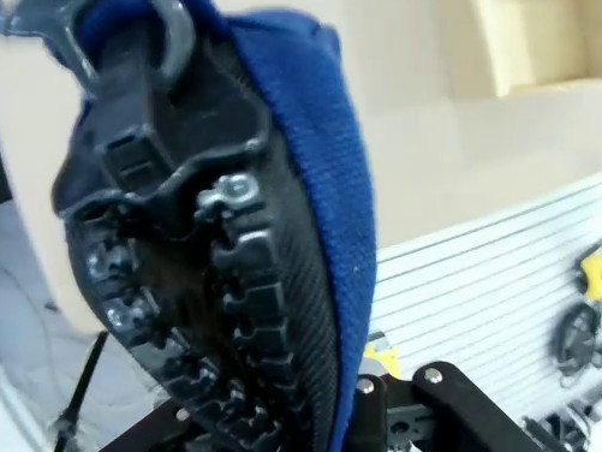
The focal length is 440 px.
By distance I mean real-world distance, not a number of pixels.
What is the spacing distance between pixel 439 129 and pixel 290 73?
0.44 m

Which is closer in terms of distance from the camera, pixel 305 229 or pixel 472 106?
pixel 305 229

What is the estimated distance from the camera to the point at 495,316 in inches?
28.82

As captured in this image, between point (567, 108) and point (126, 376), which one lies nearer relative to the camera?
point (567, 108)

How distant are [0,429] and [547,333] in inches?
69.92

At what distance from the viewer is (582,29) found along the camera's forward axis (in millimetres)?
465

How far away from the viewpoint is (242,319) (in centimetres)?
6.6

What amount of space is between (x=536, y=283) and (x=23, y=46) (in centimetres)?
86.3

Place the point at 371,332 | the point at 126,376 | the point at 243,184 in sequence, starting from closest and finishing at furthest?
the point at 243,184, the point at 371,332, the point at 126,376

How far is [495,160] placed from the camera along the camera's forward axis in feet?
1.61

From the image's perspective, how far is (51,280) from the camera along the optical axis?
412 mm

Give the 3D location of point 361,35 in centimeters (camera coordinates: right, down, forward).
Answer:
(6.2, -19.4, 41.5)

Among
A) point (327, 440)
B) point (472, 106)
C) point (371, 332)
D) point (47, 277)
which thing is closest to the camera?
point (327, 440)

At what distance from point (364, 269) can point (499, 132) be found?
48.3cm

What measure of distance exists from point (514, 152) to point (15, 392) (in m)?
1.75

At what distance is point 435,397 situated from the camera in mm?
101

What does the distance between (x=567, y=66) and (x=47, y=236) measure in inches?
26.01

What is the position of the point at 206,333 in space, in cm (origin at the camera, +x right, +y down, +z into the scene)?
(-1.5, 1.7, 6.7)

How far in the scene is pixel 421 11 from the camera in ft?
1.38

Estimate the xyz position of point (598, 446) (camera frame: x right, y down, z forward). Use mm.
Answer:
(758, 560, 822)

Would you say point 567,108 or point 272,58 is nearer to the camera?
point 272,58

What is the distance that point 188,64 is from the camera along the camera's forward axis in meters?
0.06

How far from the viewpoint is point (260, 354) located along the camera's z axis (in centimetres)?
6.9
